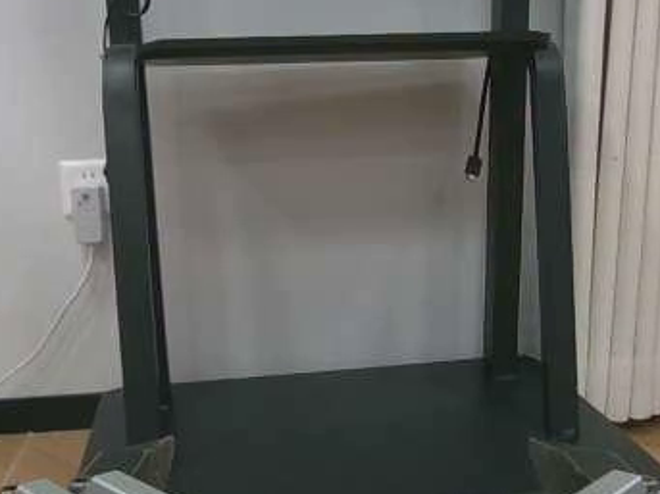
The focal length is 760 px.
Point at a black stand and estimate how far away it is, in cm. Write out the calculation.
Location: (422, 439)
Edge pixels: (108, 165), (568, 165)
Apparent span = 568 - 108 = 460 px
Physical span ≈ 54.8 cm
Distance = focal length × physical span / apparent span = 760 × 54.8 / 460 = 90.5 cm
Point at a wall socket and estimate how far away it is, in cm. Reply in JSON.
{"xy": [79, 173], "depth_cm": 110.4}
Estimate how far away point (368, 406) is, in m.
1.07
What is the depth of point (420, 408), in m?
1.06
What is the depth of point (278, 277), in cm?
118.3
